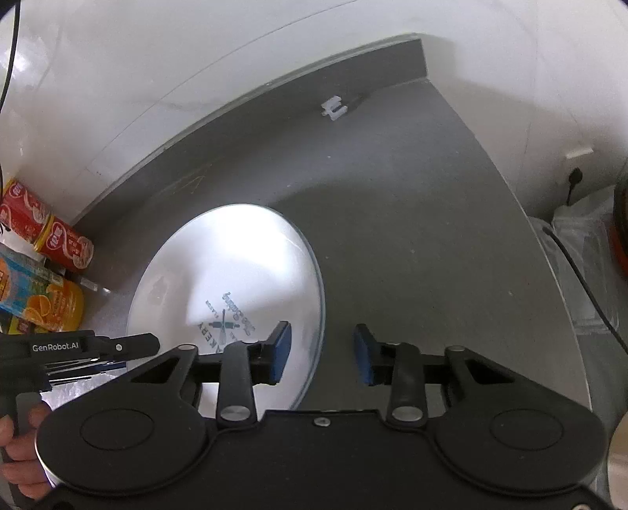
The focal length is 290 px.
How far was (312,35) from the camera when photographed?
0.710 ft

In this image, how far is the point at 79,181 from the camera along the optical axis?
299 millimetres

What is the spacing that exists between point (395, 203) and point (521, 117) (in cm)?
30.6

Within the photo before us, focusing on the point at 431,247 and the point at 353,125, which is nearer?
the point at 431,247

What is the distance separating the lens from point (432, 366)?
3.34 inches

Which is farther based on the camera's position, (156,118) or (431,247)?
(156,118)

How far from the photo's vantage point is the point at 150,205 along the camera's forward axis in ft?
1.114

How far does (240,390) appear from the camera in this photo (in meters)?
0.065

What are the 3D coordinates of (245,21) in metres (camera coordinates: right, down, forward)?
(-0.070, -0.216, 0.192)

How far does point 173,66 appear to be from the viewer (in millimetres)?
214

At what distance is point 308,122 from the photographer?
0.912 feet

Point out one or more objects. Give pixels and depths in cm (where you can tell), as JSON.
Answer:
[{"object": "small white clip", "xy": [334, 108], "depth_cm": 26.3}, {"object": "grey counter", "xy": [412, 235], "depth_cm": 18.6}, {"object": "orange juice bottle", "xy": [43, 302]}, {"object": "white plate", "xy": [228, 267], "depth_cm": 22.1}]

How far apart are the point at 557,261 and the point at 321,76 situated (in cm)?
39.8

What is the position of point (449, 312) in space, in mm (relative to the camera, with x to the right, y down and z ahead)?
(74, 31, 157)

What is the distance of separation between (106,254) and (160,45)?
0.300m

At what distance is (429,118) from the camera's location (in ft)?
0.735

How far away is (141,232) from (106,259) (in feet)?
0.296

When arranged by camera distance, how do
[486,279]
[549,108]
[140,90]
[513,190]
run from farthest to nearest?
[513,190] → [549,108] → [140,90] → [486,279]
